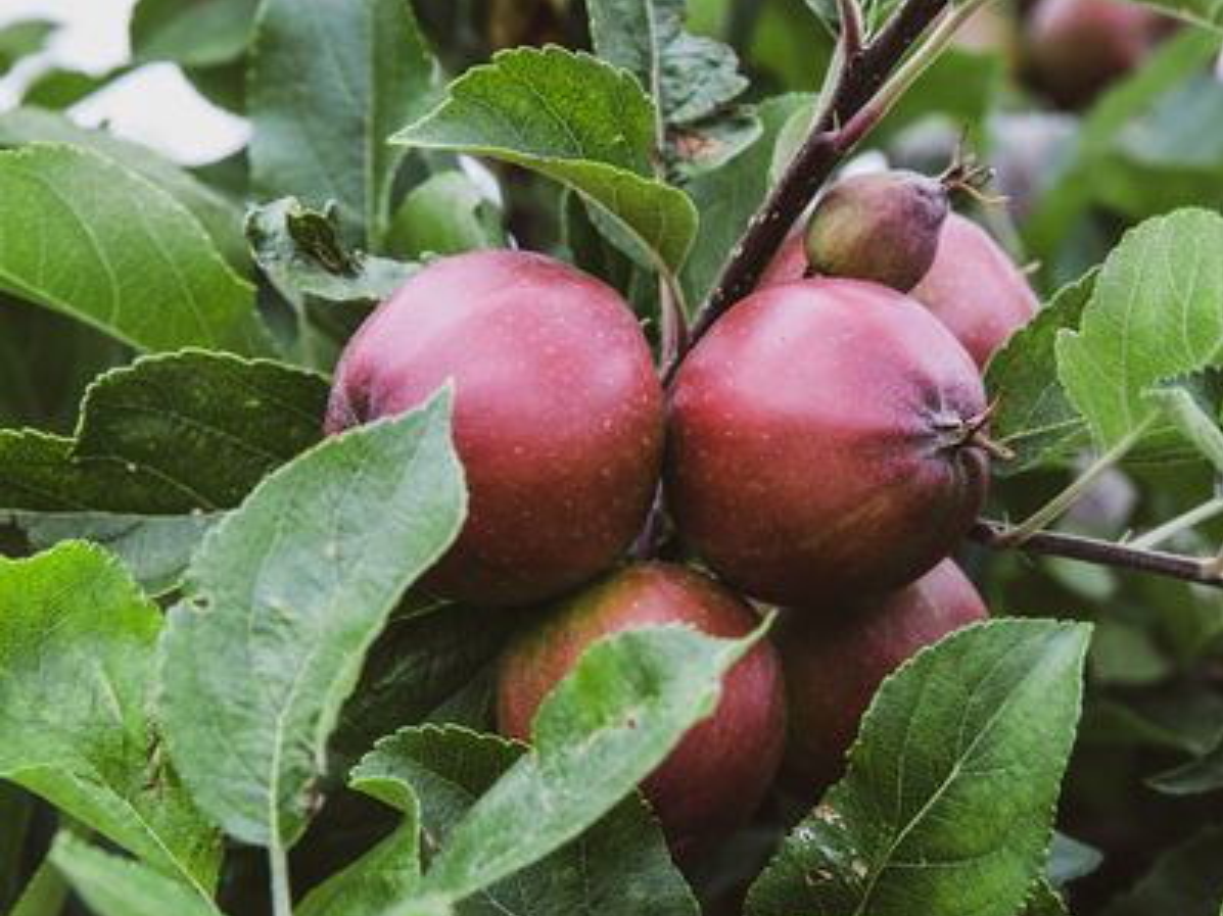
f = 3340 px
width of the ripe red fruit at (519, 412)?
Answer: 6.7 cm.
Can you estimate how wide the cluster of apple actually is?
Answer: 12.8 cm.
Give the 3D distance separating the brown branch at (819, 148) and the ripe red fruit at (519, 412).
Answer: 8.4 cm.
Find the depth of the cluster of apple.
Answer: 64.8 cm.
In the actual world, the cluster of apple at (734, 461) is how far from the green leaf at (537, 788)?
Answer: 9.6 cm.
